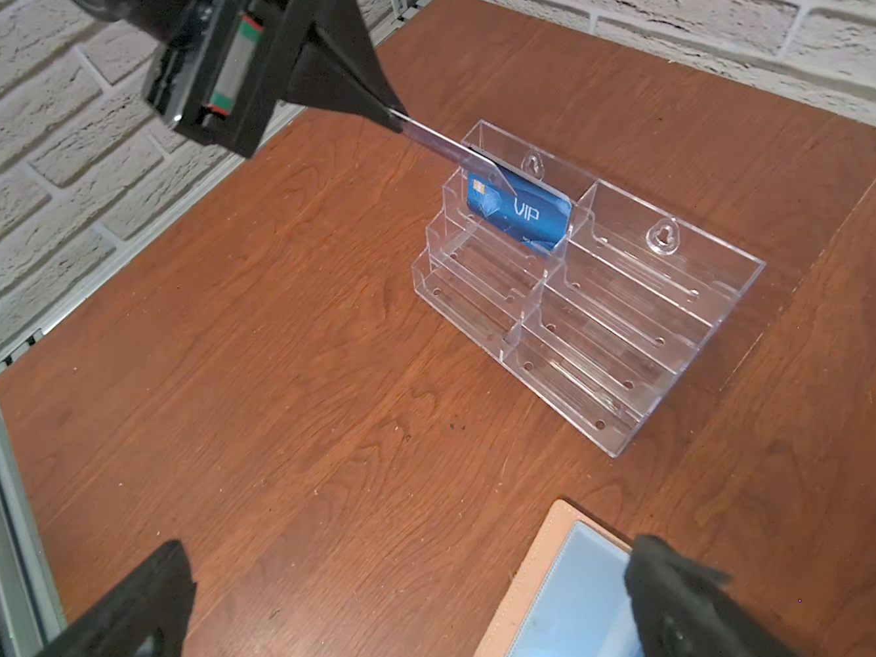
Compute the x-y correction (end-effector frame, no approach) needed to point the gripper at the blue VIP credit card located at column 528, row 214. In centimeters, please.
Right: 7.9 cm, up: 0.7 cm.
how far do the fingers have to go forward to get to the blue VIP credit card located at column 528, row 214
In centimeters, please.
24.5 cm.
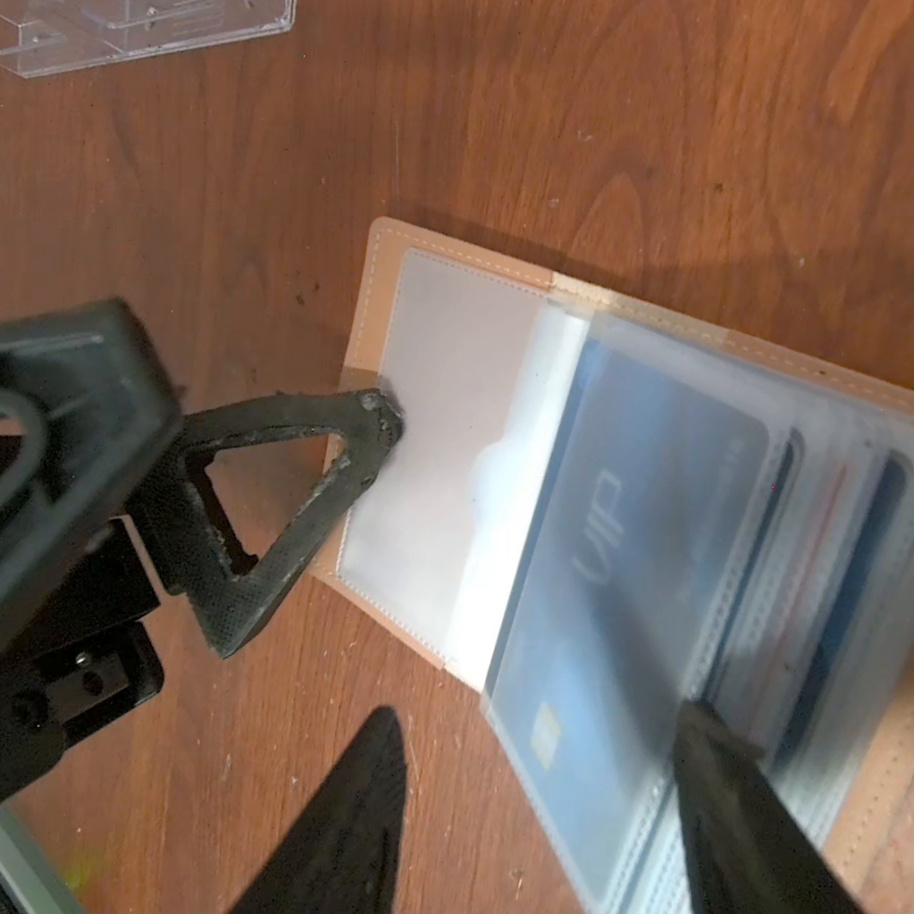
Compute the x-y correction (end-effector frame, no approach) needed to point the gripper at the blue credit card located at column 649, row 496. In centimeters, please.
Right: 1.9 cm, up: 2.2 cm.
how far do the fingers have to go forward to get to the blue credit card located at column 649, row 496
In centimeters, please.
3.1 cm.
